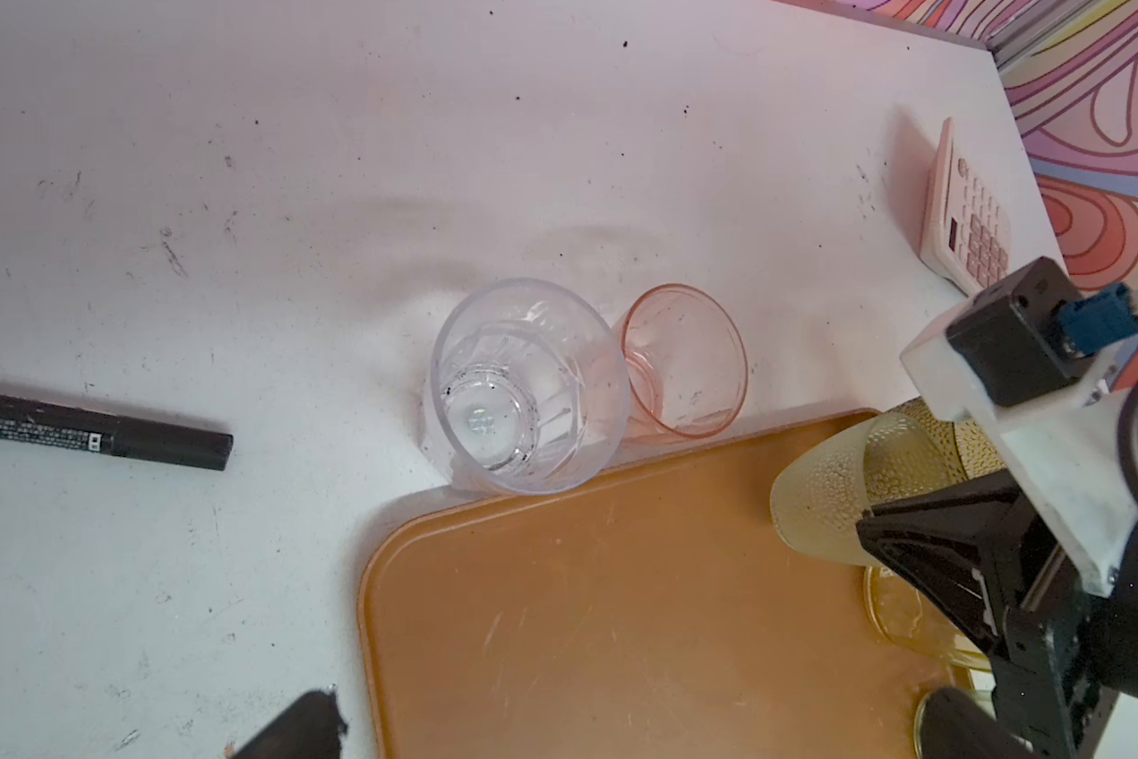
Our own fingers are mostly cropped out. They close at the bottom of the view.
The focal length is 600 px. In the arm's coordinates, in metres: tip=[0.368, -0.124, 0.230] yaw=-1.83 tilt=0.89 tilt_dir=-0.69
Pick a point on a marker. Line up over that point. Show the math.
Marker: at (7, 420)
Going straight down, the gripper lands at: (403, 648)
Gap right in the picture ≈ -0.148 m
Gap up in the picture ≈ 0.079 m
Picture right, in the arm's axes = (cos(yaw), sin(yaw)) = (cos(-1.83), sin(-1.83)) = (-0.256, -0.967)
Picture up, in the arm's axes = (-sin(yaw), cos(yaw)) = (0.967, -0.256)
Move = gap right * picture right + gap up * picture up = -0.148 * (-0.256, -0.967) + 0.079 * (0.967, -0.256) = (0.114, 0.123) m
Goal = tip + move = (0.368, -0.124) + (0.114, 0.123) = (0.482, -0.001) m
Length of the move = sqrt(0.114^2 + 0.123^2) = 0.168 m
Lined up to begin with (within 0.02 m)? 0.168 >= 0.02, so no
